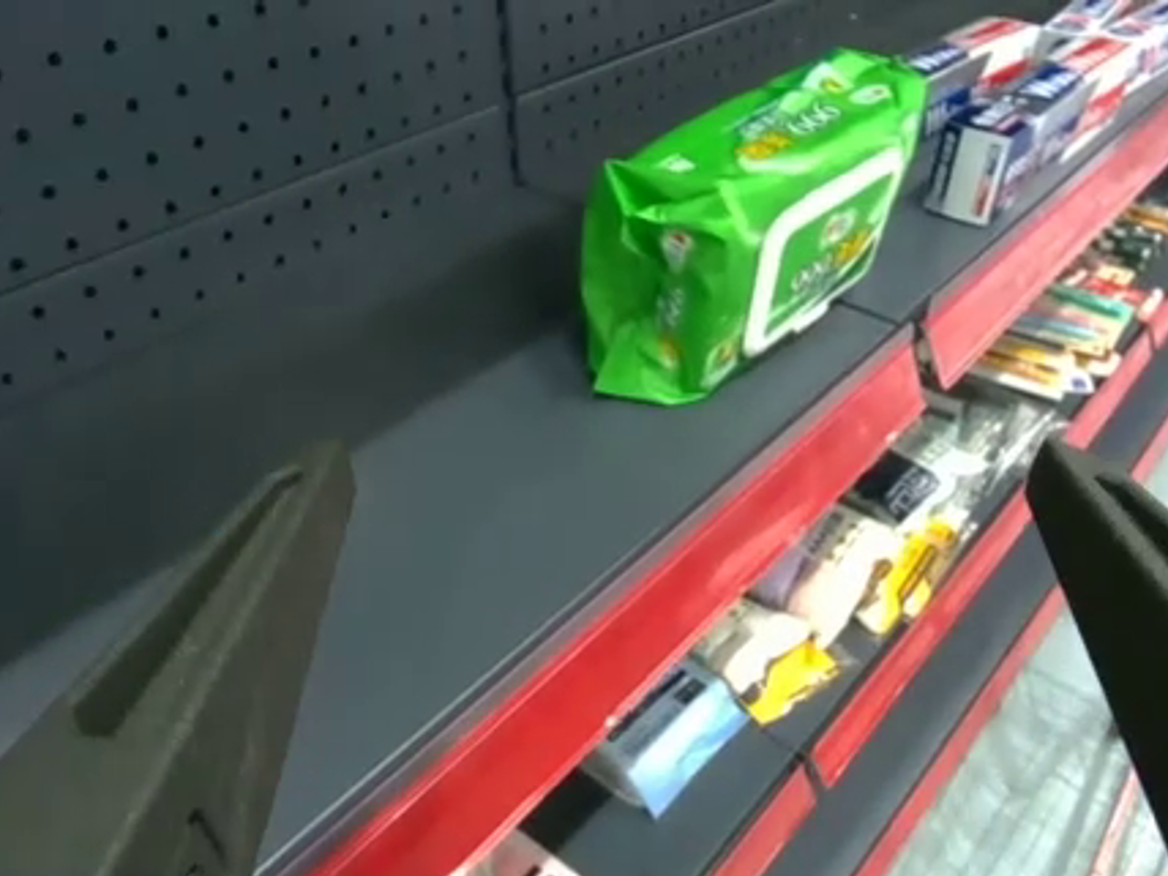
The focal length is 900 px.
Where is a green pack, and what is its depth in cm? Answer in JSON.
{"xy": [754, 219], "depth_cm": 36.5}
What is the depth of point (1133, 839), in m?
1.25
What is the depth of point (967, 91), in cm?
63.6
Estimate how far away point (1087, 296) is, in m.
1.23
